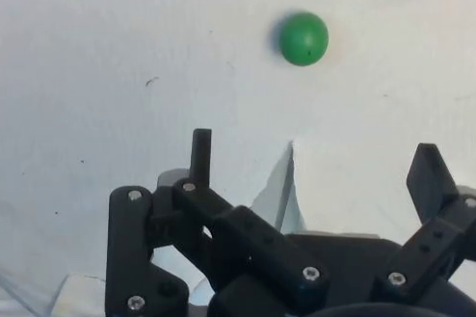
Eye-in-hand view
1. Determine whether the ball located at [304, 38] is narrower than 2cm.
no
